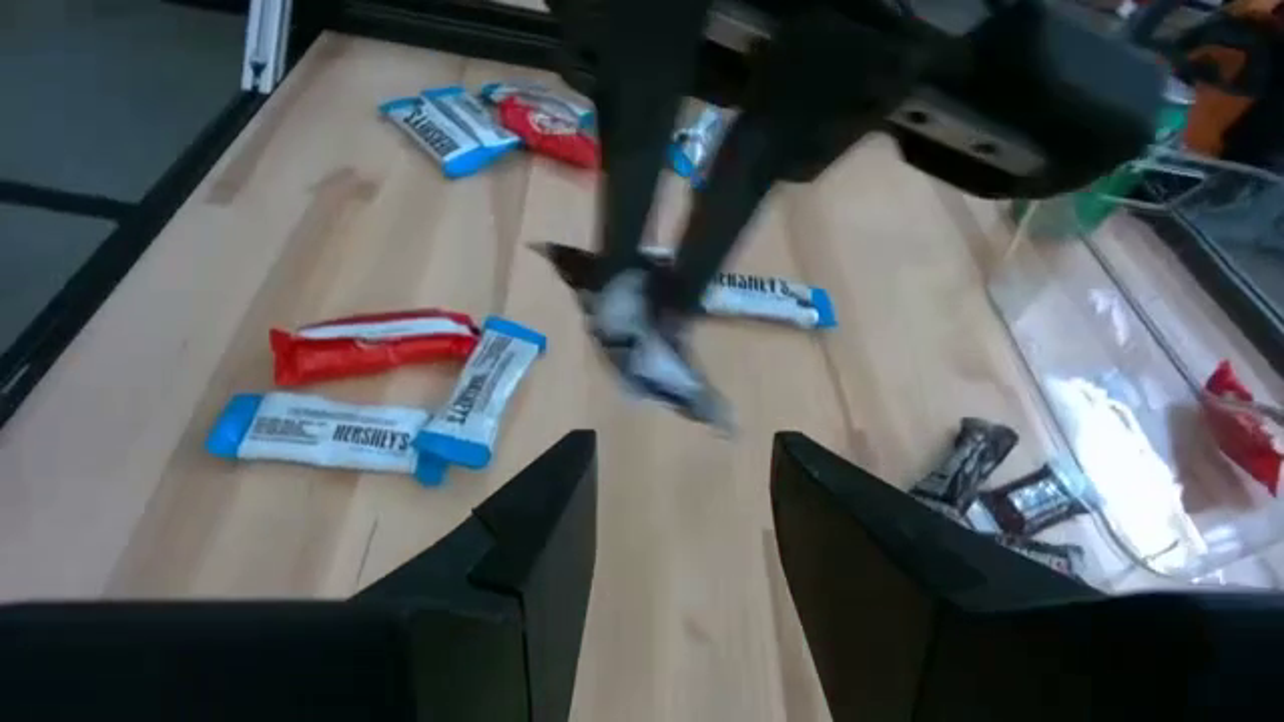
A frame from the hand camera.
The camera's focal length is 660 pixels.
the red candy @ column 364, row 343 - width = 29 mm
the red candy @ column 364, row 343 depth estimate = 305 mm
